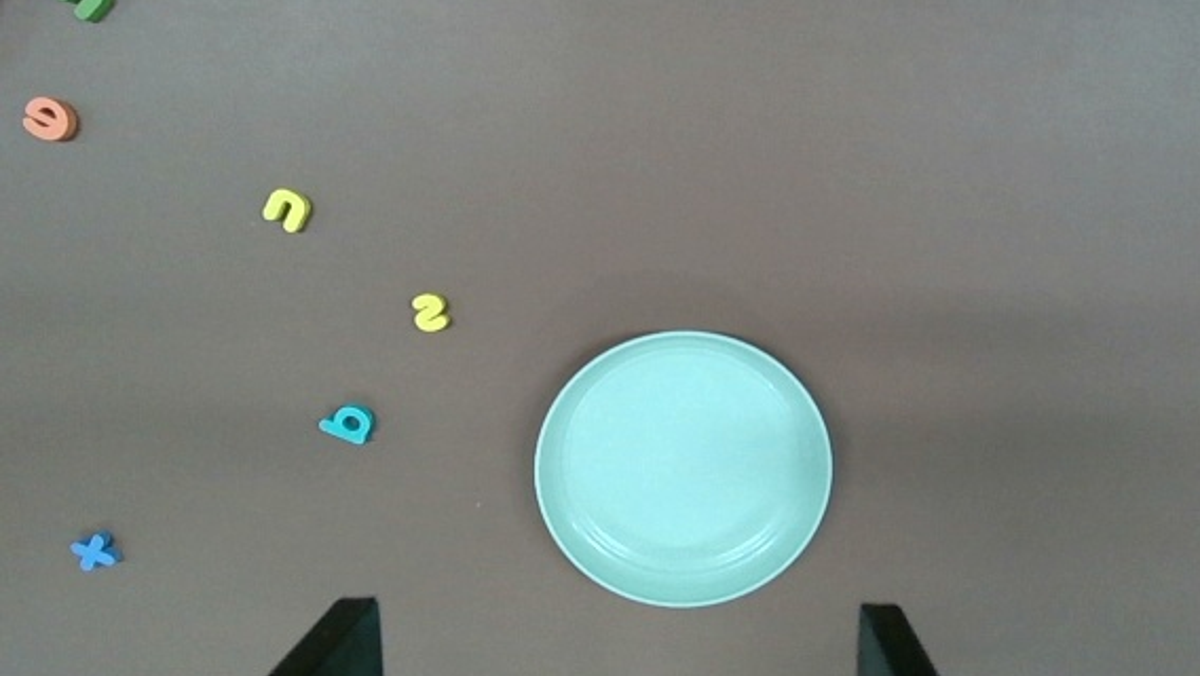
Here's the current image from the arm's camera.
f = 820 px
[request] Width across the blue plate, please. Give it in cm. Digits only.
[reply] 19.8
